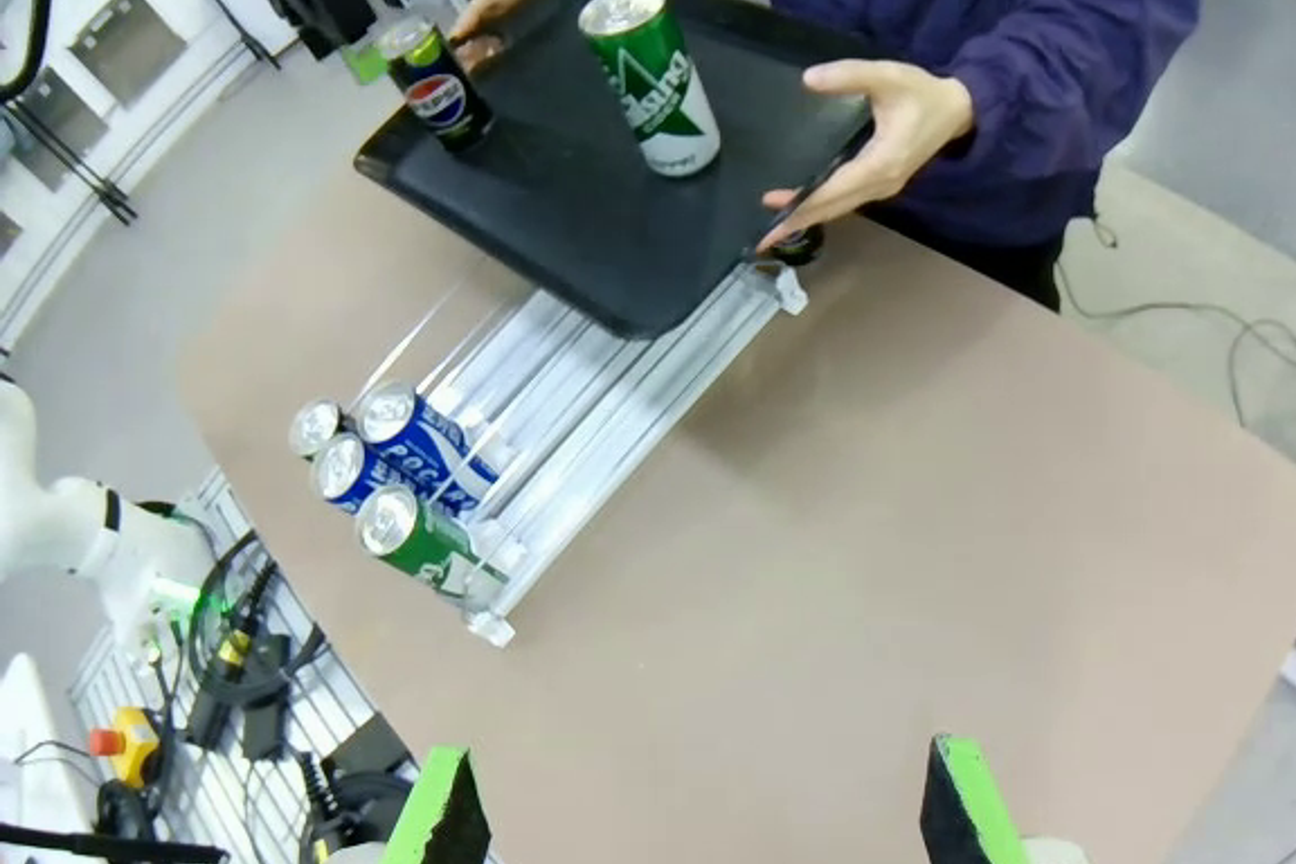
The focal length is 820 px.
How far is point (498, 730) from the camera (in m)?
0.599
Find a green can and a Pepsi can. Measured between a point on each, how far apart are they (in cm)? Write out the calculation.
Green can: at (412, 536), depth ~ 52.1 cm
Pepsi can: at (421, 442), depth ~ 57.9 cm
Gap across the image ~ 6.9 cm
Depth gap = 57.9 - 52.1 = 5.8 cm
Distance = sqrt(gap across the image**2 + depth gap**2) = sqrt(6.9**2 + 5.8**2) = 9.0 cm
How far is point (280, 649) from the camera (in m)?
0.861
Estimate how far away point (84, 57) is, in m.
2.470
